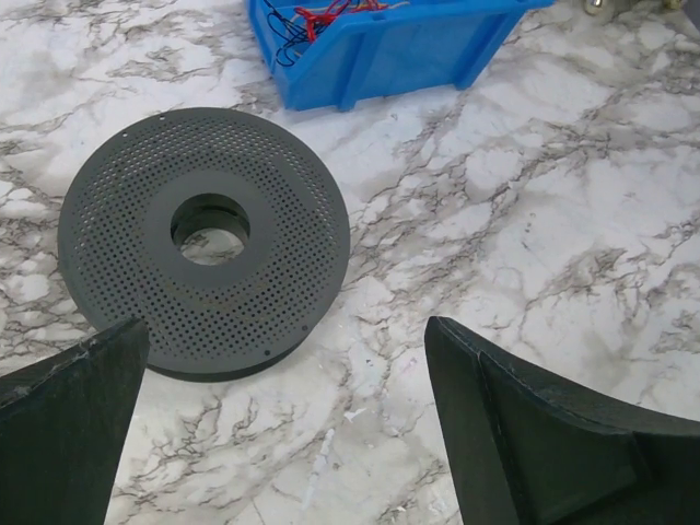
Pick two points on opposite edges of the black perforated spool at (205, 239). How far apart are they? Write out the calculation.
Actual size: about 19.6 cm
Endpoints: (91, 156), (317, 321)
Apparent size = sqrt((317 - 91)^2 + (321 - 156)^2) = 280 px
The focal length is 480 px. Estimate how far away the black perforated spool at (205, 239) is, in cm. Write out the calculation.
Depth = focal length * actual size / apparent size = 480 * 19.6 / 280 = 33.6 cm
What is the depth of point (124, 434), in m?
0.125
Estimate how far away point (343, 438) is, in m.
0.362
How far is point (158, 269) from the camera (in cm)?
31.4
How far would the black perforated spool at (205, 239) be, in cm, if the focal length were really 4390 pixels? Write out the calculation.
Depth = focal length * actual size / apparent size = 4390 * 19.6 / 280 = 307.3 cm
